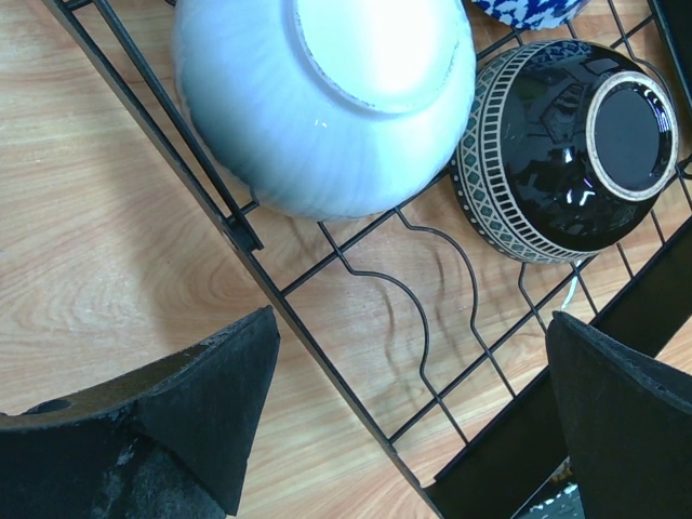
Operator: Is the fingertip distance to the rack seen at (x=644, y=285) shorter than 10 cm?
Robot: No.
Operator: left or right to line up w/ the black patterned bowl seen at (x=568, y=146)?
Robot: Right.
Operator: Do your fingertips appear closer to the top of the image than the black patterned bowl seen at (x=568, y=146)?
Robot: No.
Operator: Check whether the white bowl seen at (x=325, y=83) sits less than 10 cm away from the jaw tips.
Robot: Yes.
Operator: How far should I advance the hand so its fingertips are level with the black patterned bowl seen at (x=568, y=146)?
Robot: 7.4 cm.
